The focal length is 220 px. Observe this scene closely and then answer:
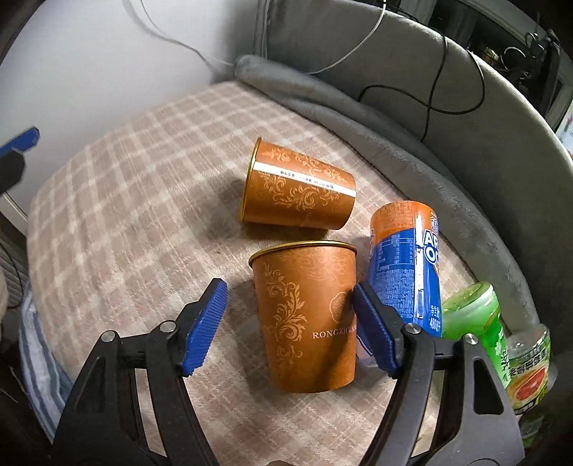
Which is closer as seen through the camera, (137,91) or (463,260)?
(463,260)

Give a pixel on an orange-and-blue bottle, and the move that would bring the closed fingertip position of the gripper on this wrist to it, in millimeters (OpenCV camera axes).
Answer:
(405, 258), offset (80, -14, 7)

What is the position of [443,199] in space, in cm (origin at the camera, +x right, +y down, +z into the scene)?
(17.6, -3.1, 20.4)

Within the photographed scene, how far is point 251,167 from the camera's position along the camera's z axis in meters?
0.143

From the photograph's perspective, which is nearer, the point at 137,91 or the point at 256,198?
the point at 256,198

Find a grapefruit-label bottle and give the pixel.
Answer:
(528,373)

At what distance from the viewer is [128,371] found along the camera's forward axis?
0.173 ft

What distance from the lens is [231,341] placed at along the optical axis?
0.464 ft

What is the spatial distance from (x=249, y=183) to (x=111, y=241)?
0.148m

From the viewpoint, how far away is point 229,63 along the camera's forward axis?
358 mm

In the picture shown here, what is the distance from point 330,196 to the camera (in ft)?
0.529

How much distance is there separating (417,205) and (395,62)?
19.3 centimetres

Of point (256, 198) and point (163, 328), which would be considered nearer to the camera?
point (163, 328)

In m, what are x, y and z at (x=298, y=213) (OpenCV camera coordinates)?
(0.007, -0.010, 0.163)

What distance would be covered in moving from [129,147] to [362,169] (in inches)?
12.05

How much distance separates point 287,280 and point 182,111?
305 millimetres

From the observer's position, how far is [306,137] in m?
0.270

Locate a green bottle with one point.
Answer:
[473,315]

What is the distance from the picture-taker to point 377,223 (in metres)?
0.174

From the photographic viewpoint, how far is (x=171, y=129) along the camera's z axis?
9.83 inches
